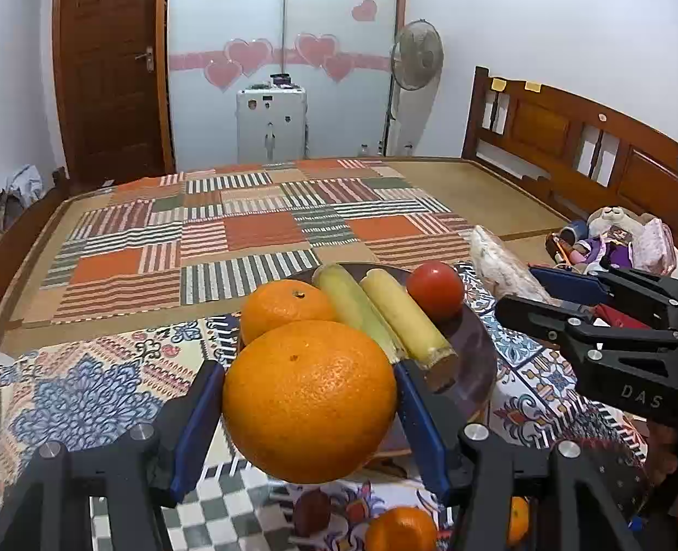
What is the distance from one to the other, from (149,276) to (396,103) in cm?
178.5

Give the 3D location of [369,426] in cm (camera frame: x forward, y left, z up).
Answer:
(9.5, -1.0, -4.6)

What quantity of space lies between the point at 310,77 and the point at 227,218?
1475 millimetres

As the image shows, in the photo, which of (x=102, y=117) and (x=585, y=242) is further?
(x=102, y=117)

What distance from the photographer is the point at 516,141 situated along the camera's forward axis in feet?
4.30

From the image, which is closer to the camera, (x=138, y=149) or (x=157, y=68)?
(x=157, y=68)

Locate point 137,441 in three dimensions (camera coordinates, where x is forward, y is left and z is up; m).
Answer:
(0.062, 0.047, -0.040)

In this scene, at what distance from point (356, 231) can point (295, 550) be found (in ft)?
2.45

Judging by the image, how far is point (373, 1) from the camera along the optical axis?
1.64 m

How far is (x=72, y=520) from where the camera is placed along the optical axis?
0.128ft

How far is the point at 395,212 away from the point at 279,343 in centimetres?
88.6

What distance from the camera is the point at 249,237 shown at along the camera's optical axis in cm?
76.9

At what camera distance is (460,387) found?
221mm

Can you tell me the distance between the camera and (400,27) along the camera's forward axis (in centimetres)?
179.6

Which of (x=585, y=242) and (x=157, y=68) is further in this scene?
(x=157, y=68)

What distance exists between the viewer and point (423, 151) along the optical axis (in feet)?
6.62

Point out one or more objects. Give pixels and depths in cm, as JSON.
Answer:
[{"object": "dark plate", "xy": [476, 359], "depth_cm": 23.8}, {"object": "tomato", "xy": [435, 288], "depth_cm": 25.9}, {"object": "smaller orange", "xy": [286, 307], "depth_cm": 20.7}, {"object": "large orange", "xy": [308, 400], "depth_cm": 9.3}, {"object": "small mandarin", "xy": [400, 538], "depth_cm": 12.1}]

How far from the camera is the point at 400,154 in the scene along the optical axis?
2.18 meters
